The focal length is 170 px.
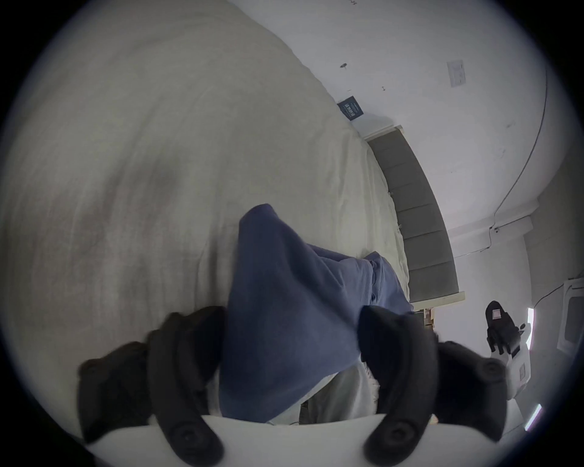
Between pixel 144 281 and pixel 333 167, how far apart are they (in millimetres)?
320

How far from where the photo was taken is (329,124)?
0.380 m

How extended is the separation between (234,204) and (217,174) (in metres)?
0.026

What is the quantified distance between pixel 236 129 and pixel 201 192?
76 mm

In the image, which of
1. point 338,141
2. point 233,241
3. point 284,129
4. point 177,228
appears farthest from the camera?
point 338,141

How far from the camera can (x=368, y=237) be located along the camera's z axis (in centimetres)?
38.0

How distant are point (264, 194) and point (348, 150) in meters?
0.404

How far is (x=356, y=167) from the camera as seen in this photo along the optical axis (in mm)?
459

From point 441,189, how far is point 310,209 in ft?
8.328

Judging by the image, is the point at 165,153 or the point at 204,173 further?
the point at 204,173

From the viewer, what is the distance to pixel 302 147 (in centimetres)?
22.6

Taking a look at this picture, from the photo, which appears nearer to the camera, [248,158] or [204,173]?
[204,173]

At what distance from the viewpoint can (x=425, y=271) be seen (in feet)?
2.205

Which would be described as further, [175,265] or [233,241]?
[233,241]

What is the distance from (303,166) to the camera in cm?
21.5

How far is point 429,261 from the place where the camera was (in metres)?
0.670

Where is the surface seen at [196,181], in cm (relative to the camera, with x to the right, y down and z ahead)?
(-6.2, -3.4, 9.8)

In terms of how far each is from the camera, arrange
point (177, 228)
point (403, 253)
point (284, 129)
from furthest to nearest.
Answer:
point (403, 253)
point (284, 129)
point (177, 228)

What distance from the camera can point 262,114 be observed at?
169 mm

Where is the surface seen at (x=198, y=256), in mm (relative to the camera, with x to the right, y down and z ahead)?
(-56, 13, 93)

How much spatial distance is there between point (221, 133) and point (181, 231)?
0.089 meters

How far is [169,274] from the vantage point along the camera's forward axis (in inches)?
3.02

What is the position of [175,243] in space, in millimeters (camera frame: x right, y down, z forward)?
(-66, 5, 83)
